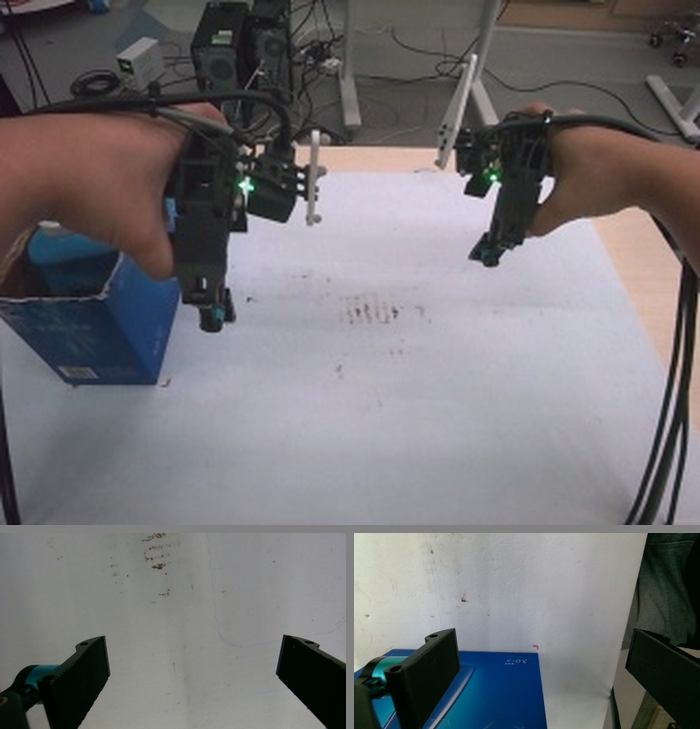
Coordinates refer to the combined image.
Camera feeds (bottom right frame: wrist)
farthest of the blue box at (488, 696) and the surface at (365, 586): surface at (365, 586)
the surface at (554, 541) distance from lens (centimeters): 23.7
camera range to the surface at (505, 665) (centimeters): 25.6
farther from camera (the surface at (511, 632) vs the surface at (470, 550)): surface at (511, 632)
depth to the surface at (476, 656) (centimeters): 27.5
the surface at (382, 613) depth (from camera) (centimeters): 26.5
